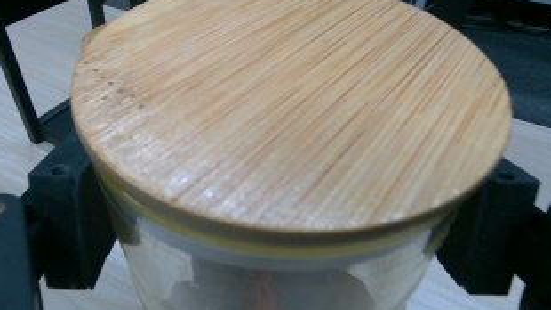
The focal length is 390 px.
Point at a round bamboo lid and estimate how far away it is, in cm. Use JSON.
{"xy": [292, 109], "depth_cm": 6.0}
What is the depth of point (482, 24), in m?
1.887
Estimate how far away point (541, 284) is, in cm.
6.3
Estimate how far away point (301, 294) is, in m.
0.053
